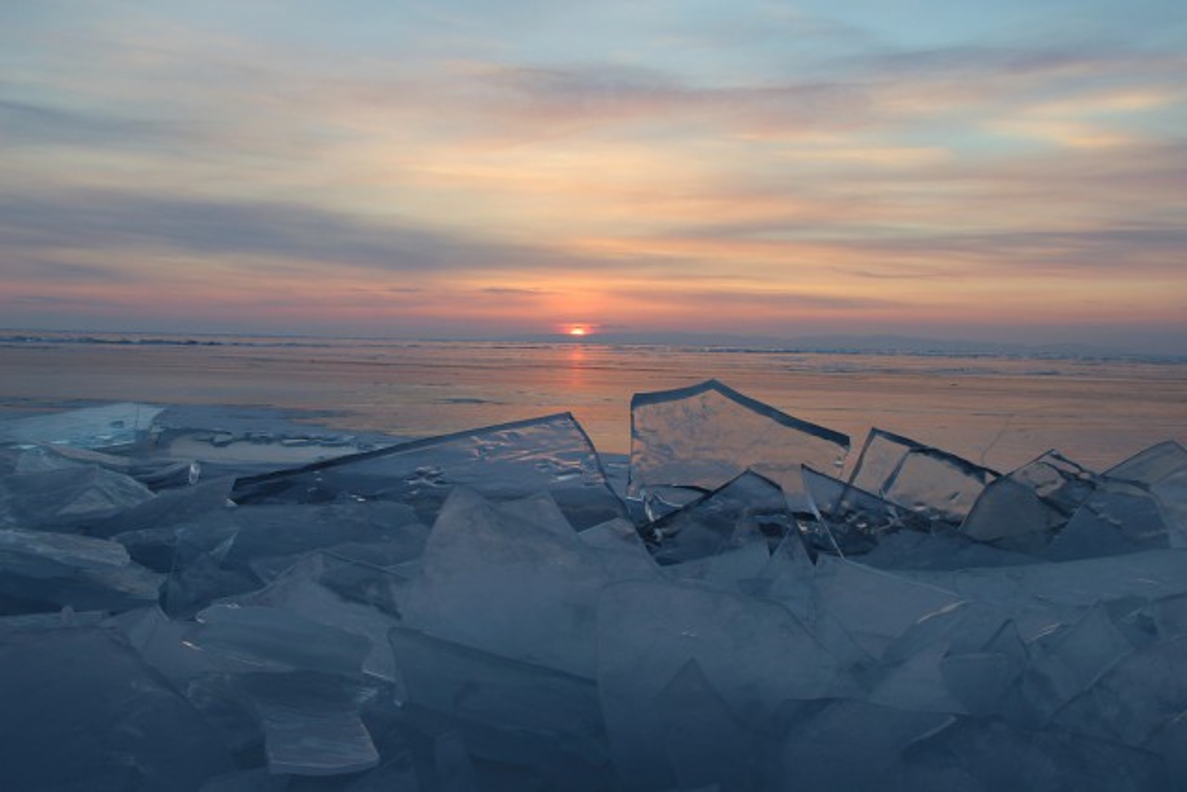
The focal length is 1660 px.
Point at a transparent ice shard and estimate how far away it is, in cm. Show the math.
Position in the image: (460, 466)
Endpoints: (238, 485), (598, 466)
Size in pixels = √((598 - 238)² + (485 - 466)²) = 361 px
Physical size ≈ 70.0 cm
Distance = focal length · physical size / size in pixels = 1660 · 70.0 / 361 = 321.9 cm
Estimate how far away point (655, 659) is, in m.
2.022
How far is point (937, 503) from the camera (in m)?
3.193
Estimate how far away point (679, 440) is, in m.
3.456
